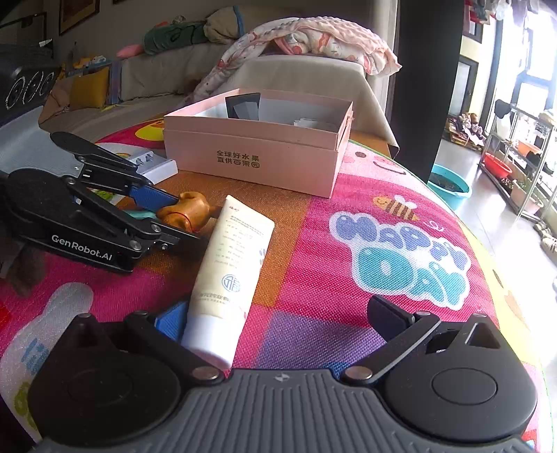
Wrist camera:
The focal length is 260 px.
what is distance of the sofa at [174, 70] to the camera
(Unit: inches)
That's 41.3 inches.

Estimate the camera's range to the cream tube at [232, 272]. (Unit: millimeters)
Somewhere near 131 millimeters.

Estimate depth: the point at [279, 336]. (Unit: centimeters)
Depth: 14.1 centimeters.

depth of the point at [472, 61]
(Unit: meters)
It's about 2.062 meters away.

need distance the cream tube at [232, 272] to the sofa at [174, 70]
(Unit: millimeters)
It comes to 1362 millimeters.

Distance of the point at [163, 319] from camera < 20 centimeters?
Yes

